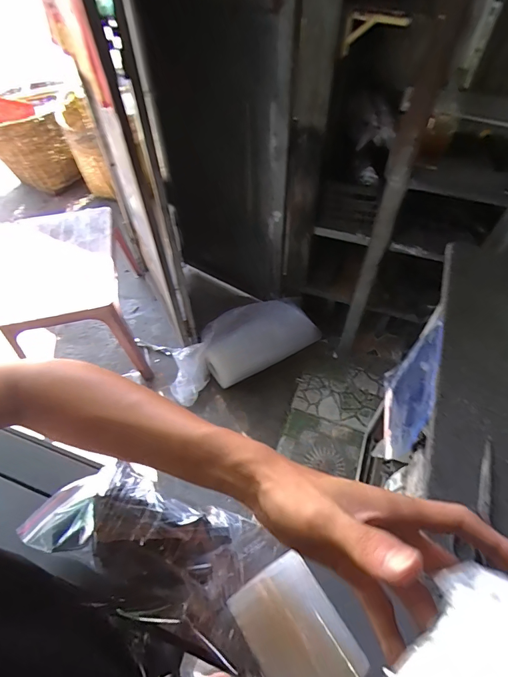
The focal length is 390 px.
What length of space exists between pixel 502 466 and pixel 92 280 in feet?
4.852

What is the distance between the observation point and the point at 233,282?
219.8 centimetres

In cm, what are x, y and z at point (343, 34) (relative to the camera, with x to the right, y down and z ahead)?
(25.1, -84.9, 108.8)

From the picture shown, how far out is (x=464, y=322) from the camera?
0.675 m

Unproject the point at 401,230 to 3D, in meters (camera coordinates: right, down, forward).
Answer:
(0.576, -0.422, 1.525)

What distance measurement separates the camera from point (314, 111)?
126.3cm

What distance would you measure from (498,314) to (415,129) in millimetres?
588

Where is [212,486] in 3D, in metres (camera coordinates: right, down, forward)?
(-0.032, 0.113, 0.297)

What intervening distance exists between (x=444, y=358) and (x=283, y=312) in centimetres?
114.0

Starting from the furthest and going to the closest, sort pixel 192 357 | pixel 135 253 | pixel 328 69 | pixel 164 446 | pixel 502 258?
pixel 135 253
pixel 192 357
pixel 328 69
pixel 502 258
pixel 164 446

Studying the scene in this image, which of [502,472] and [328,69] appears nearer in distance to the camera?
[502,472]

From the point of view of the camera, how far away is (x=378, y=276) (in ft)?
6.009

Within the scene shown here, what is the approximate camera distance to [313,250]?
67.95 inches

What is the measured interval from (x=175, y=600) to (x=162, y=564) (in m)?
0.033

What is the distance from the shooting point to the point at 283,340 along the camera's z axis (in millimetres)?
1765

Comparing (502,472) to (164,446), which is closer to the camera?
(164,446)

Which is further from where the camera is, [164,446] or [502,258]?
[502,258]

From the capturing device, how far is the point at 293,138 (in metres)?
1.364

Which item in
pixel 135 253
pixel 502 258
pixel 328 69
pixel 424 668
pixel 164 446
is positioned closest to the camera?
pixel 424 668

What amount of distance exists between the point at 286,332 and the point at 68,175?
149.6cm

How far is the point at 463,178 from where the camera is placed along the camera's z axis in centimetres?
110.9

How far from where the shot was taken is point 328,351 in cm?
177.1

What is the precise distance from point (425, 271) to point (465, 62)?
77.3 cm
